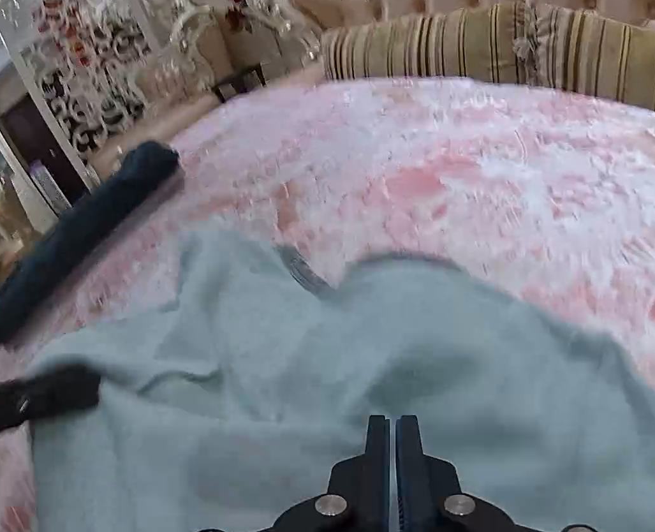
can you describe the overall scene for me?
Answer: a pale blue-grey garment is spread out on a bed with a pink and white patterned cover, and a dark rolled or folded cloth lies off to the left. striped cushions sit at the far side, with ornate carved decor in the upper left. black gripper parts show at the bottom and left edges.
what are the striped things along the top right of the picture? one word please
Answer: pillows
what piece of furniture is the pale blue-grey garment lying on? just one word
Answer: bed
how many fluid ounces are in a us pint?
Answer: 16 fluid ounces
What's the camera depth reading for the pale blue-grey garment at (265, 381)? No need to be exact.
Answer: 18 cm
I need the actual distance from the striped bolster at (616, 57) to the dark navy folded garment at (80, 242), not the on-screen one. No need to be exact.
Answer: 80 cm
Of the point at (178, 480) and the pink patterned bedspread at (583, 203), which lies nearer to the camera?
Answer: the point at (178, 480)
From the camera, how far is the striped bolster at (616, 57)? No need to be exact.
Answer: 43 cm
